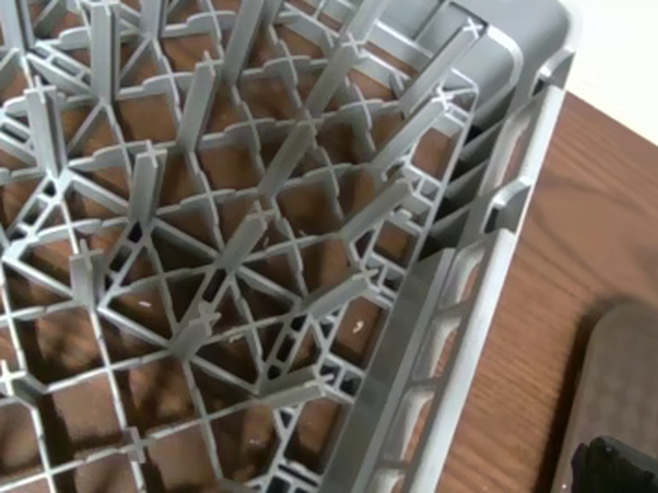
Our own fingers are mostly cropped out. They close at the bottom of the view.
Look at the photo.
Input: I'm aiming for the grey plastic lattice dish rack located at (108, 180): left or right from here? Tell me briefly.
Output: left
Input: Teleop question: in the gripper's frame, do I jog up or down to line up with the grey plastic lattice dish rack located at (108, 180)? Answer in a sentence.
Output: The gripper should go down.
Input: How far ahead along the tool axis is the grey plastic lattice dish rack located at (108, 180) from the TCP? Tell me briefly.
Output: Around 247 mm forward.
